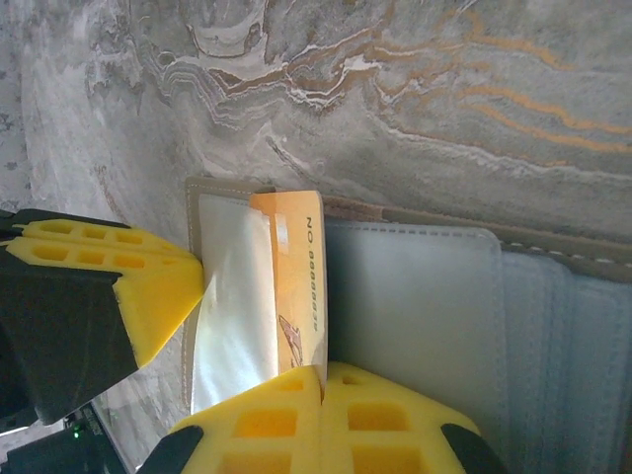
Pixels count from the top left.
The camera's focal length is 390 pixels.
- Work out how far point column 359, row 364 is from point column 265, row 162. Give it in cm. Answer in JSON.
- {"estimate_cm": 6.8}
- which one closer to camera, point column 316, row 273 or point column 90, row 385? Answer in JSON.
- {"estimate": "point column 316, row 273"}
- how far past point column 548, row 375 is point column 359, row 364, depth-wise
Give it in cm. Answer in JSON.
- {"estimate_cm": 2.7}
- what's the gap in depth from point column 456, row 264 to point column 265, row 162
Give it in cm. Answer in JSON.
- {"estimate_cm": 5.0}
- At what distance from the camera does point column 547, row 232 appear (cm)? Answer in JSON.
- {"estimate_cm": 6.6}
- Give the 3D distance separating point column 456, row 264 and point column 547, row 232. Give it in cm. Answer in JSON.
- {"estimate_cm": 1.6}
